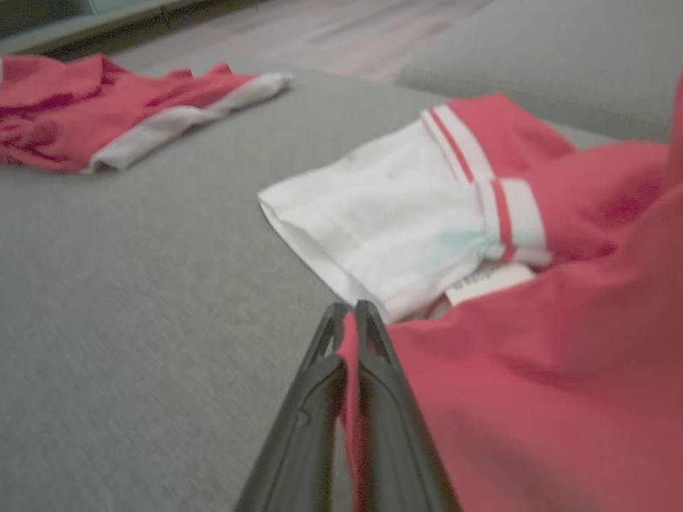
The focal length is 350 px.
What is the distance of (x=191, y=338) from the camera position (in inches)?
5.85

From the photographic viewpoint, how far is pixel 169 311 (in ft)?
0.524

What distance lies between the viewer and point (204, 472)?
11.3cm

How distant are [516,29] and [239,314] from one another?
1.834ft

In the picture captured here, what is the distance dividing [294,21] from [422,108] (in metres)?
2.072

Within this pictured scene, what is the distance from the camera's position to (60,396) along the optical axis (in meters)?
0.139

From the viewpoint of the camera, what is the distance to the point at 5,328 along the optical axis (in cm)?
16.7

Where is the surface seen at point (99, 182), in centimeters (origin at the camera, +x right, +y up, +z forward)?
(-16.5, 5.0, 24.3)

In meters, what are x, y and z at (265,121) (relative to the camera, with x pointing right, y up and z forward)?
(-0.060, 0.106, 0.287)

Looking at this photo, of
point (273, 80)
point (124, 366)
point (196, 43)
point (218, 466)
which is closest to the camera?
point (218, 466)

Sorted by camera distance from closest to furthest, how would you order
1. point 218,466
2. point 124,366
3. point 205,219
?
point 218,466 < point 124,366 < point 205,219

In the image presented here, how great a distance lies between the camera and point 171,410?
0.129 metres

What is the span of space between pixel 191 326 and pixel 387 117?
0.712ft

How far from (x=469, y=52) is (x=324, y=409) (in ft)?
1.742

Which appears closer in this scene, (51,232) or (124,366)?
(124,366)

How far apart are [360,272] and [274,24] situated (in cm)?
223.9

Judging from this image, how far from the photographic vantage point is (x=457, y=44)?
49.4 cm

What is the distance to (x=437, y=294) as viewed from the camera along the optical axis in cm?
12.8

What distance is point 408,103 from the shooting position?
1.008 feet

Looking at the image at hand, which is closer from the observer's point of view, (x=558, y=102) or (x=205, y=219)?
(x=205, y=219)

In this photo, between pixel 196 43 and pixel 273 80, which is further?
pixel 196 43

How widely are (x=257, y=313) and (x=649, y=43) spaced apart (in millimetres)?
572

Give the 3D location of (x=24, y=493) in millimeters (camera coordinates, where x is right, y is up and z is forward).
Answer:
(-116, -86, 117)
